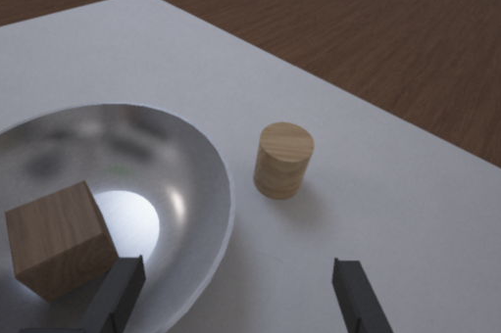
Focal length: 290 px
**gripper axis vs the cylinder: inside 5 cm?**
Yes

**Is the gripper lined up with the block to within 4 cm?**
No

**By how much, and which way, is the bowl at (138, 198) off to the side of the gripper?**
That's 8.3 cm left.

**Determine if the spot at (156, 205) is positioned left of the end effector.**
Yes

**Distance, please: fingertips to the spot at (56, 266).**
Looks like 10.7 cm.

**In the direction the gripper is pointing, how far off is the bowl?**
About 10.6 cm along the axis.

